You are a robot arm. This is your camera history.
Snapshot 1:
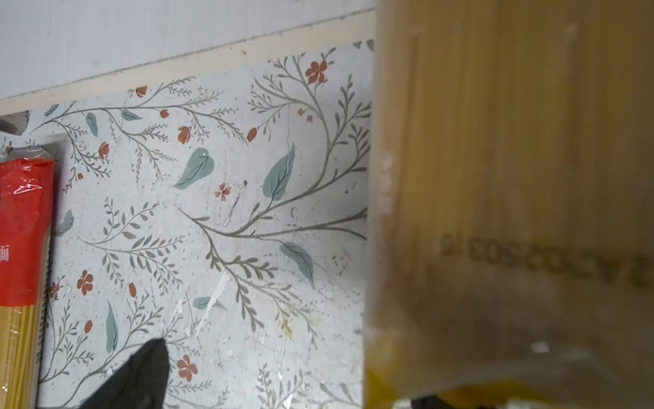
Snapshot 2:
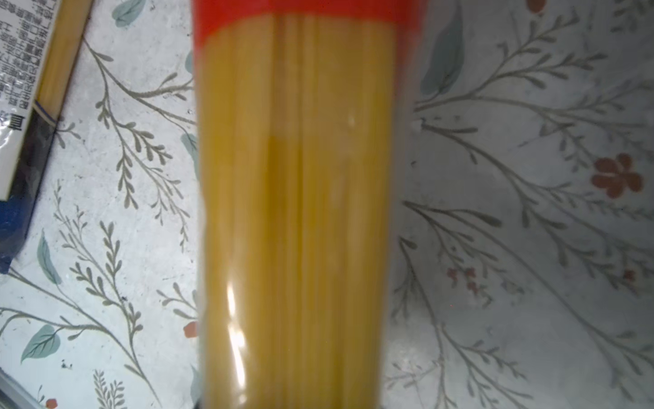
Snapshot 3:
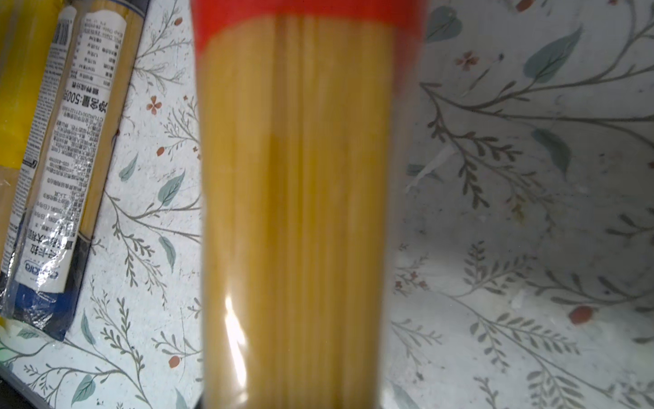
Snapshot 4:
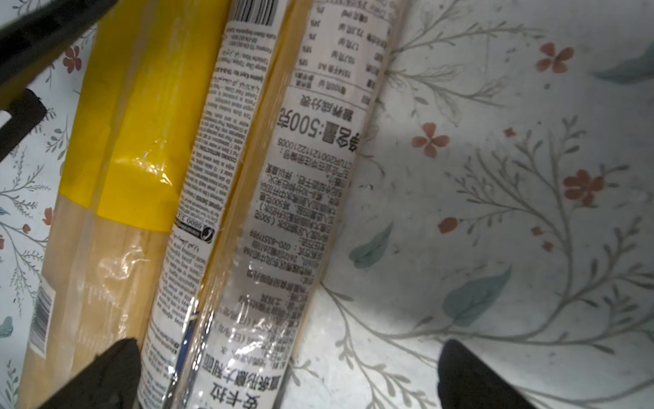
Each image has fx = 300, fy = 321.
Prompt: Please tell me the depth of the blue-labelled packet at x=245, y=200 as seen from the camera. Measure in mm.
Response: Somewhere near 131 mm.

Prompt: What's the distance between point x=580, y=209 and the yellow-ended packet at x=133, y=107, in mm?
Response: Close to 203 mm.

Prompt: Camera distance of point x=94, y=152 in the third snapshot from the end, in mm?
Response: Depth: 136 mm.

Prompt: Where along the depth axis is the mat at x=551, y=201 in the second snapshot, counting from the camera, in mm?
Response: It's roughly 118 mm from the lens.

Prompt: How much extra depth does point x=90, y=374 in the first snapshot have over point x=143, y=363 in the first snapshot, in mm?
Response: Point x=90, y=374 in the first snapshot is farther by 124 mm.

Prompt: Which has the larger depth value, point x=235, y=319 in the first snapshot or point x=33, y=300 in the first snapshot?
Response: Point x=33, y=300 in the first snapshot is further away.

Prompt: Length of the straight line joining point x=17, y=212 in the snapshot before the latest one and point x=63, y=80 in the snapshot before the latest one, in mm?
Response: About 109 mm.

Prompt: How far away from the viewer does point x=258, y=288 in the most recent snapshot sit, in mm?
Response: About 131 mm from the camera.

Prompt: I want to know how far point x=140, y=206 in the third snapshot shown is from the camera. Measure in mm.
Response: It's about 227 mm away.

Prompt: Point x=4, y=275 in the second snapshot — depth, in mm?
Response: I'd estimate 147 mm.

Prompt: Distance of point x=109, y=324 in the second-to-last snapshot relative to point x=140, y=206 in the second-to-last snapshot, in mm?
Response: Just about 95 mm.

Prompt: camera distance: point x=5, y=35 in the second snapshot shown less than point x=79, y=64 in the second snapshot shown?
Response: Yep

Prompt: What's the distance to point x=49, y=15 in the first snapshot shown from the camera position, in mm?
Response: Estimated at 143 mm.

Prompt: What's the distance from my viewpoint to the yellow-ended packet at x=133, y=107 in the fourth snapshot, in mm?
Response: Maybe 141 mm.

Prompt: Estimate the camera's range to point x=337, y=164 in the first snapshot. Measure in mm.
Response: That's 164 mm.

